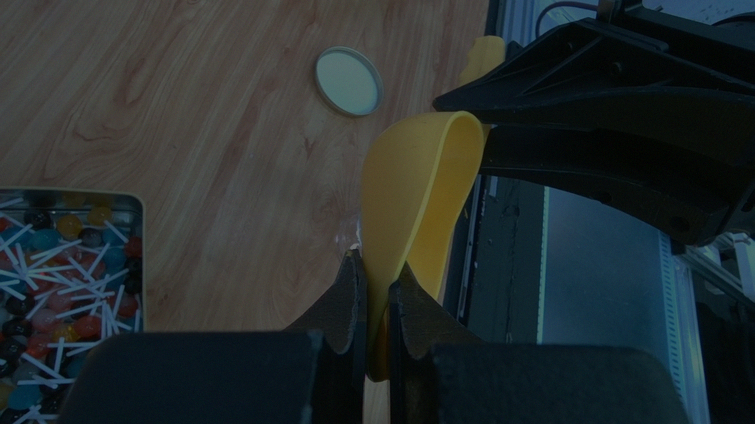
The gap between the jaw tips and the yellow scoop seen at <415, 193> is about 3.9 cm.
